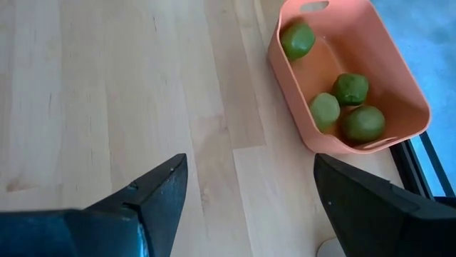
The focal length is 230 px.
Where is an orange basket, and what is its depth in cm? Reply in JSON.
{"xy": [353, 48], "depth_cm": 33.8}
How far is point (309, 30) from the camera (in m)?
0.310
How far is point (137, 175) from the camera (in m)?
0.252
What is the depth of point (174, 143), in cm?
27.2
